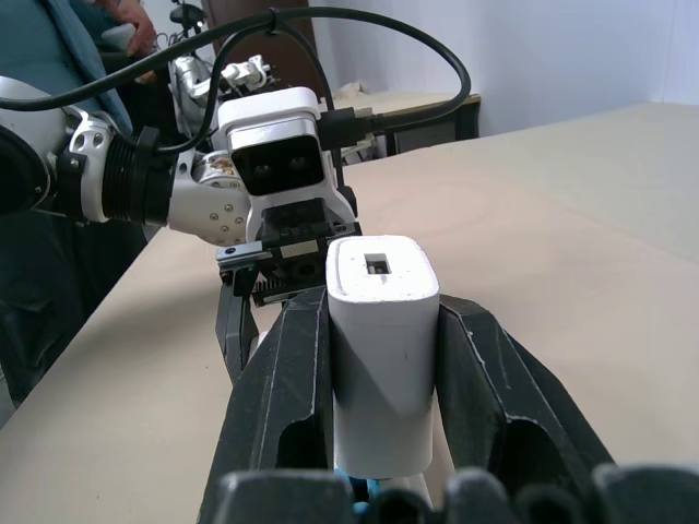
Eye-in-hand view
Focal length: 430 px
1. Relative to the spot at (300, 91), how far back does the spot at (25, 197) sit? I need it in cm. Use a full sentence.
Relative to the camera, the spot at (25, 197) is deeper than the spot at (300, 91) by 4.8 cm.
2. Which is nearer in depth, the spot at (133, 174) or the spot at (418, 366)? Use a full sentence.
Of the spot at (418, 366) and the spot at (133, 174), the one nearer the lens is the spot at (418, 366).
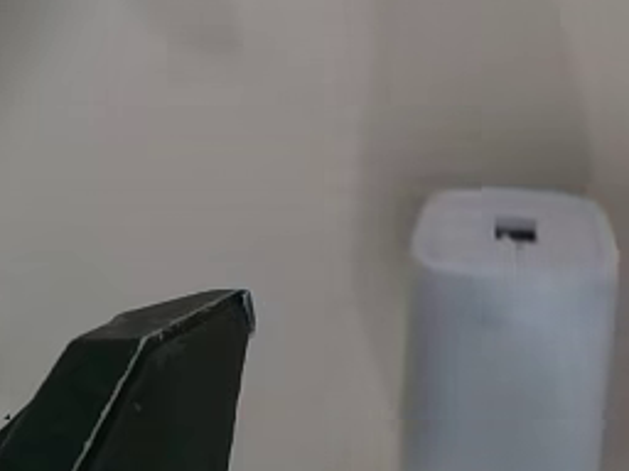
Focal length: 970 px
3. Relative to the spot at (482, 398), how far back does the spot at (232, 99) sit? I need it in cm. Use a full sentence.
Relative to the camera, the spot at (232, 99) is deeper than the spot at (482, 398) by 3.5 cm.
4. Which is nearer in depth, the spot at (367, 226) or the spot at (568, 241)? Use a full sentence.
Of the spot at (568, 241) and the spot at (367, 226), the one nearer the lens is the spot at (568, 241).
